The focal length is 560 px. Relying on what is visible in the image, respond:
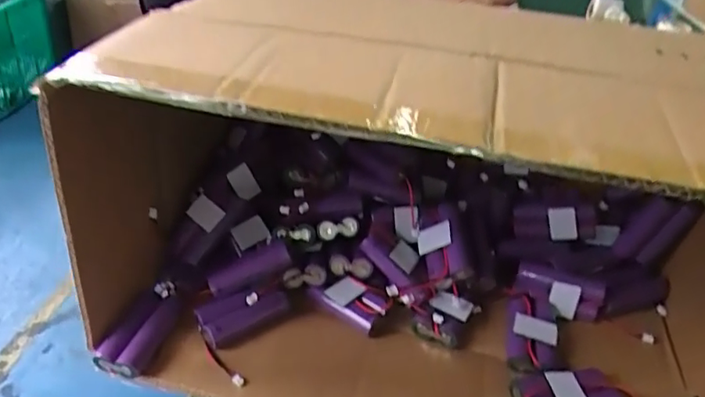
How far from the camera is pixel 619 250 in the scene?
0.489 m

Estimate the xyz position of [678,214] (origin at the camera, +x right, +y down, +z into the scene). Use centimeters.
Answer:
(25.4, 1.3, 45.6)

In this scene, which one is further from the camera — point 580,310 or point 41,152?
point 41,152

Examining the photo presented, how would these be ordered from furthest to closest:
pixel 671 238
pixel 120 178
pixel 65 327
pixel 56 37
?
pixel 56 37 > pixel 65 327 > pixel 671 238 > pixel 120 178

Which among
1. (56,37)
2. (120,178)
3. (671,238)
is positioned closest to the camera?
(120,178)

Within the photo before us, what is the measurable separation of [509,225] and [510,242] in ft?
0.049

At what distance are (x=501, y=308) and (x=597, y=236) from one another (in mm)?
114

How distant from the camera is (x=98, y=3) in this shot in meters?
2.124

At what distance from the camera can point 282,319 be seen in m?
0.430

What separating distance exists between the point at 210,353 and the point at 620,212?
352 millimetres

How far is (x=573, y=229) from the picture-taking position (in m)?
0.494

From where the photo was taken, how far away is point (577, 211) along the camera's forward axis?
48.3cm

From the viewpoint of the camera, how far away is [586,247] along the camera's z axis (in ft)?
1.646

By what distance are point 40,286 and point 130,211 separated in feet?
3.823

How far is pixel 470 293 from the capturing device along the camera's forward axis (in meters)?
0.449

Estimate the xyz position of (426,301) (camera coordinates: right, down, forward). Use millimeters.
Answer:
(56, 79, 435)

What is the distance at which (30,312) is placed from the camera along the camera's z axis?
4.442ft

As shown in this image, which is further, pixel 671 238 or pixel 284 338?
pixel 671 238

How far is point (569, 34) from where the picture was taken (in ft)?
1.353

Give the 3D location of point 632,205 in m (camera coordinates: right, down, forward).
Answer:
(0.229, 0.006, 0.476)

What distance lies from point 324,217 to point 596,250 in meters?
0.240

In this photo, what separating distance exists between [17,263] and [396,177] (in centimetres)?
130.8

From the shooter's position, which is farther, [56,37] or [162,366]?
[56,37]
